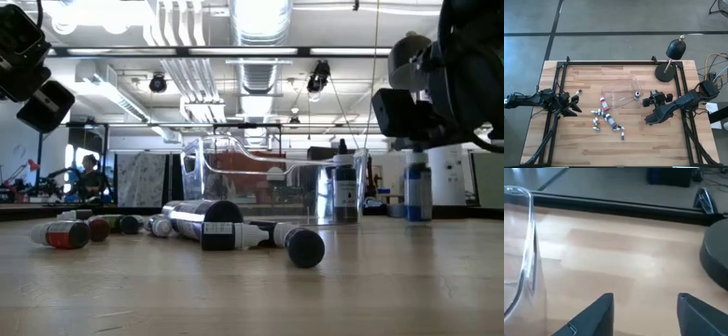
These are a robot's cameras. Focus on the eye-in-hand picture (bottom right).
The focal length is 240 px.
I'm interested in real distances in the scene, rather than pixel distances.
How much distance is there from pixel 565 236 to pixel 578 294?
11.9cm

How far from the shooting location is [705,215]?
365 millimetres

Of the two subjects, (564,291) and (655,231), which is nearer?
(564,291)

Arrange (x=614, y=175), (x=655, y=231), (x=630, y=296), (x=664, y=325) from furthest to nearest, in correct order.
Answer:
(x=614, y=175)
(x=655, y=231)
(x=630, y=296)
(x=664, y=325)

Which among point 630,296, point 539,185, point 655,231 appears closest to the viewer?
point 630,296

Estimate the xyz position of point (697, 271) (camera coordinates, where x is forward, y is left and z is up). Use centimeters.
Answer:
(29.1, -10.1, -2.4)

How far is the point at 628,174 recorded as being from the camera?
9.587 feet

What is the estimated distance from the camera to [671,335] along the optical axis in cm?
22.1

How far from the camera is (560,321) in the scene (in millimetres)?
236

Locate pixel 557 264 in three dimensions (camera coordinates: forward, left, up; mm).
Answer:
(304, 73, -17)

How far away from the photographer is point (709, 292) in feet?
0.866

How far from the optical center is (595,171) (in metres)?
3.007

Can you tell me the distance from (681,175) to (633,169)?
73.3 centimetres

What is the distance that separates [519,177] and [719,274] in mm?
2935

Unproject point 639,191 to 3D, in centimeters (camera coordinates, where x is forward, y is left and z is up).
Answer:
(254.4, -25.6, 63.5)

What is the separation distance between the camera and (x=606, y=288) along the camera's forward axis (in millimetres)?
270

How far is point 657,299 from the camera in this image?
25.6 cm

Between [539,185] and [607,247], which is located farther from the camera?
[539,185]

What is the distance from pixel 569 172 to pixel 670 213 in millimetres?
2788

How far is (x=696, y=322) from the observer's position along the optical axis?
8.1 cm

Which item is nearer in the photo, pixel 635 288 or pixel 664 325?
pixel 664 325

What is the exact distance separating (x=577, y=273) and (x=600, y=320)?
8.62 inches

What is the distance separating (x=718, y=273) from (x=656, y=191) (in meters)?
2.390
